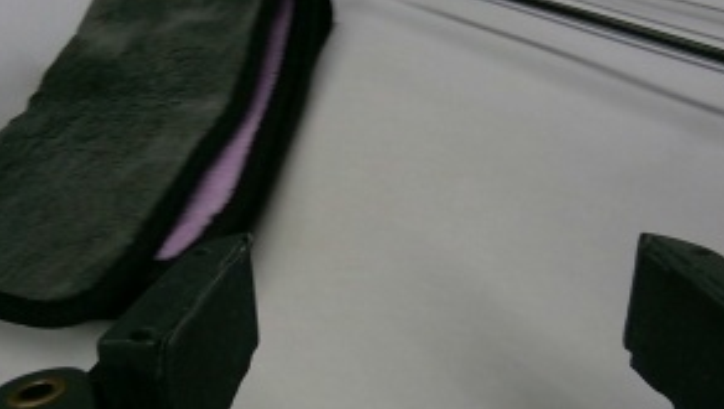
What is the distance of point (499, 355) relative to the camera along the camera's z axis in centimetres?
15.2

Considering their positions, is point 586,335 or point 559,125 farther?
point 559,125

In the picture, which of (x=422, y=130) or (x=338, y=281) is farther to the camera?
(x=422, y=130)

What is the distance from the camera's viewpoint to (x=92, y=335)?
19.7 cm

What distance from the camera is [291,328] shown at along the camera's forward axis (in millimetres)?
177

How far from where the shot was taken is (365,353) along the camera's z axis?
0.16 meters

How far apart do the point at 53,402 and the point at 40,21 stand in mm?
424

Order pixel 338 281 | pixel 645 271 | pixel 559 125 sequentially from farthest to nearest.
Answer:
pixel 559 125 > pixel 338 281 > pixel 645 271

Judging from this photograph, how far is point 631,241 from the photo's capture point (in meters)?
0.17

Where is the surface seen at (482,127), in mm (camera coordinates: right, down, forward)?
(49, -31, 216)

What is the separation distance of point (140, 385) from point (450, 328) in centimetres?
11.1

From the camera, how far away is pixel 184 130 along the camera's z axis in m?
0.23

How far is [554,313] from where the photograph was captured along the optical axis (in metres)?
0.16

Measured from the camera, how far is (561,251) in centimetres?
16.9

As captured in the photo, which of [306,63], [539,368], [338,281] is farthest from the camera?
[306,63]

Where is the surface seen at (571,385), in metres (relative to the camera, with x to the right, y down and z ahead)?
(0.057, 0.049, 0.141)

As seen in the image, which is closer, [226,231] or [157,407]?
[157,407]

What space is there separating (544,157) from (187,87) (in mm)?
160

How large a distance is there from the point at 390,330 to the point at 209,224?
0.07 meters

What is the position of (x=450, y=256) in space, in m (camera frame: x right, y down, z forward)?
(0.030, 0.018, 0.179)

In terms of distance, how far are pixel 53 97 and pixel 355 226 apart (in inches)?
7.05

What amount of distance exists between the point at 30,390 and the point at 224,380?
26 millimetres

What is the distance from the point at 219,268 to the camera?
3.36 inches
